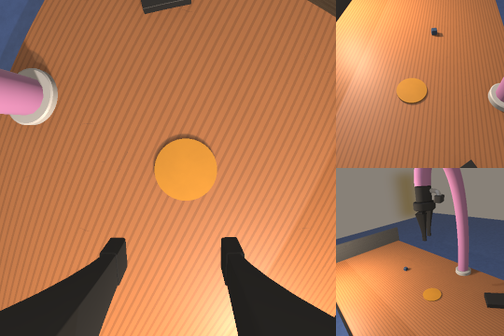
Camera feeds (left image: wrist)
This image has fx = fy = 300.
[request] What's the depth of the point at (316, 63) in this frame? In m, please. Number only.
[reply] 0.405
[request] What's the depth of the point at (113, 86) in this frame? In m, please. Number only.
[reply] 0.435
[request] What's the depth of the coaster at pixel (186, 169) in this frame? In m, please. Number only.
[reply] 0.437
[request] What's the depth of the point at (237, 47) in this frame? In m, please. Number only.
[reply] 0.414
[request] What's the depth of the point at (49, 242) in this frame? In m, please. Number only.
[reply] 0.475
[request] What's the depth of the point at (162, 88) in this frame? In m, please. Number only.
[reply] 0.430
